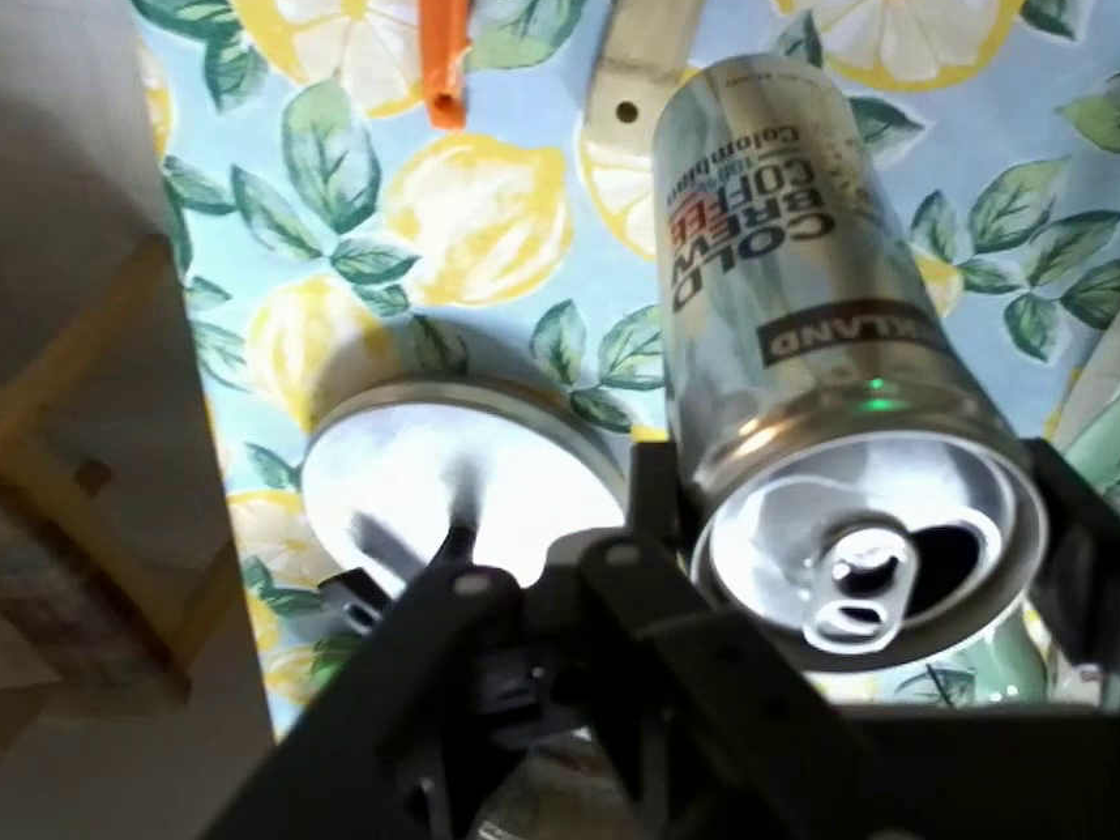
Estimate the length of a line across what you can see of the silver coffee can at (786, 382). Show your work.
Real size ≈ 4.6 cm
Endpoints: (672, 441), (934, 307)
Size in the image = √((934 − 672)² + (441 − 307)²) = 294 px
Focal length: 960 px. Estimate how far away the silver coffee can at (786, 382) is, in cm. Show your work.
Depth = focal length × real size ÷ size in the image = 960 × 4.6 ÷ 294 = 15.0 cm
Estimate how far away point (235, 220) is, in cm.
37.3
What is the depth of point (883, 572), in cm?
14.1
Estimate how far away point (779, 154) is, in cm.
18.4
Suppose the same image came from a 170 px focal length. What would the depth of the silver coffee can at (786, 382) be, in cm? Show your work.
Depth = focal length × real size ÷ size in the image = 170 × 4.6 ÷ 294 = 2.7 cm
